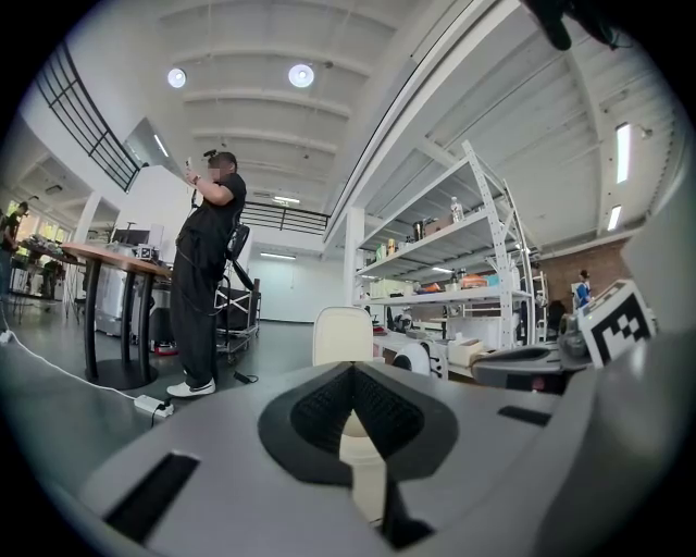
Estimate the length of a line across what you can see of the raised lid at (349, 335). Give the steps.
Actual span ≈ 17.8 cm
Edge pixels: (313, 337), (372, 334)
Apparent span = √((372 − 313)² + (337 − 334)²) = 59 px
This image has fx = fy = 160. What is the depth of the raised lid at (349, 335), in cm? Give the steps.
Distance = focal length × actual span ÷ apparent span = 160 × 17.8 ÷ 59 = 48.3 cm
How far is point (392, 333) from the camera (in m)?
1.960
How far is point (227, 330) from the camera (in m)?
1.165
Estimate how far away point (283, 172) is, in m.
4.827
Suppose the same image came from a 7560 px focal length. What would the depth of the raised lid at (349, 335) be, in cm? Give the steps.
Distance = focal length × actual span ÷ apparent span = 7560 × 17.8 ÷ 59 = 2280.8 cm
